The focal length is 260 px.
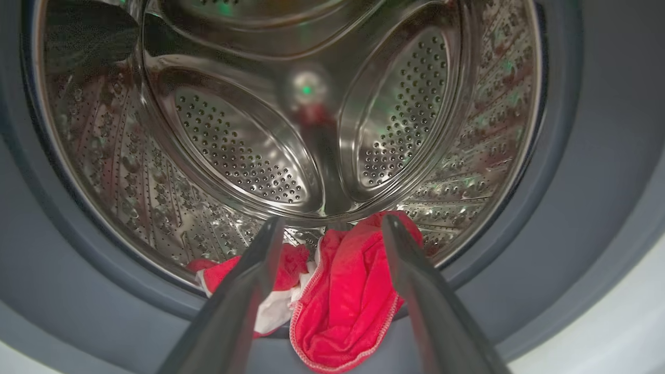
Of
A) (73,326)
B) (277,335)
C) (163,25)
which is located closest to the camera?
(73,326)

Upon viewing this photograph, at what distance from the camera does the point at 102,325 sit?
150mm

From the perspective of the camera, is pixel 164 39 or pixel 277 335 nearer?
pixel 277 335

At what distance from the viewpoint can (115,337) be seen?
15.2cm

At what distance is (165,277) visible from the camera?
0.20 m

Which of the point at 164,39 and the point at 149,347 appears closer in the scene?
the point at 149,347

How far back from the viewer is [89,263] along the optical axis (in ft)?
0.54

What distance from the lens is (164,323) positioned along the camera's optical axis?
0.18m

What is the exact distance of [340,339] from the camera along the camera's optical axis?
0.593ft

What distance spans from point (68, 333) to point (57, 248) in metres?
0.05

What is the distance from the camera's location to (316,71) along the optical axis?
0.36m

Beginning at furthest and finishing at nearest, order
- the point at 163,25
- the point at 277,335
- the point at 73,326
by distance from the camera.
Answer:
the point at 163,25 → the point at 277,335 → the point at 73,326

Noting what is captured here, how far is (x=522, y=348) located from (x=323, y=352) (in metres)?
0.12

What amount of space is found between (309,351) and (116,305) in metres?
0.14

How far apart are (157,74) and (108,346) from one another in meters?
0.33

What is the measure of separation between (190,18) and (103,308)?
332mm

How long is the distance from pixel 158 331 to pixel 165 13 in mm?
353

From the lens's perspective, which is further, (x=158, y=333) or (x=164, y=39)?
(x=164, y=39)

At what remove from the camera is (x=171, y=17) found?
0.31 m

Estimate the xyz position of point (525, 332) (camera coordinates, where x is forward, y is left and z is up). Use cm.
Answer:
(12.6, -9.9, -7.7)

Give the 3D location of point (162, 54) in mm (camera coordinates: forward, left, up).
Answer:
(324, 227, 171)

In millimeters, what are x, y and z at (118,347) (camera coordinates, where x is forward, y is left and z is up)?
(149, 135, -104)

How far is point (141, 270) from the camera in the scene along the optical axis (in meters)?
0.19
